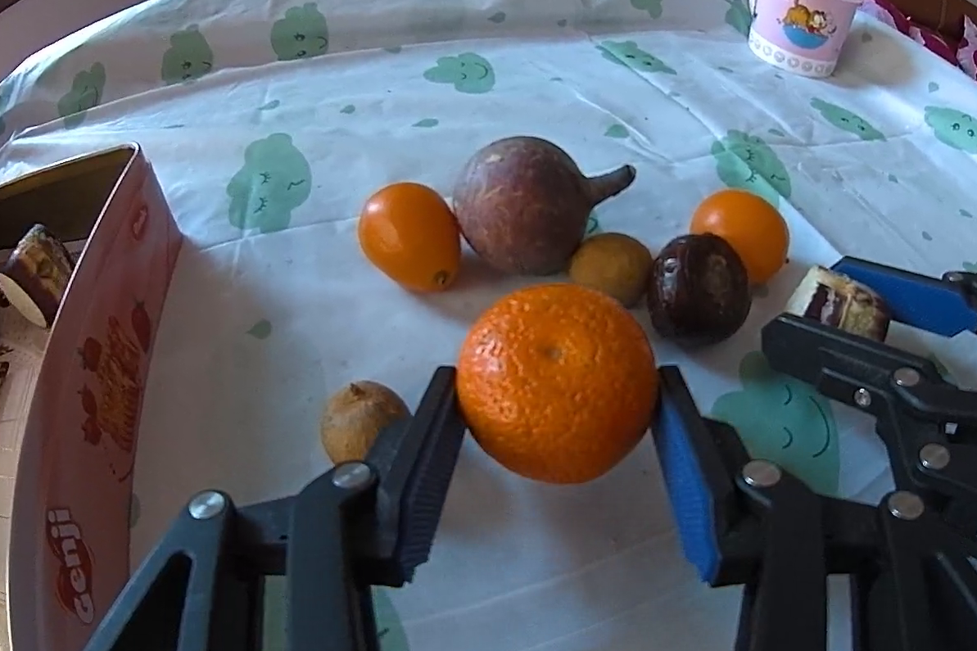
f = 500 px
If you nudge a selection box from the big orange seen at x=554, y=366 to the pink cartoon cup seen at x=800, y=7 on this image using arrow keys, do you press left or right? Right
Suppose a gust pushed the pink cartoon cup leftward in the camera's view. Would that bring it nearer to the big orange seen at x=554, y=366 side to side? Yes
Reading the image from its top edge downward, does the pink cartoon cup come after the big orange seen at x=554, y=366? No
